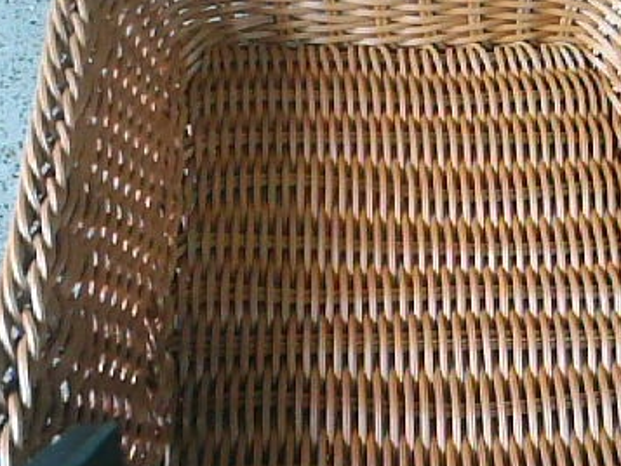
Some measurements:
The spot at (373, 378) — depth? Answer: 0.293 metres
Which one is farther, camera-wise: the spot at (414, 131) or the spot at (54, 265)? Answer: the spot at (414, 131)
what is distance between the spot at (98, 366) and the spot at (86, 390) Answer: 0.012 metres
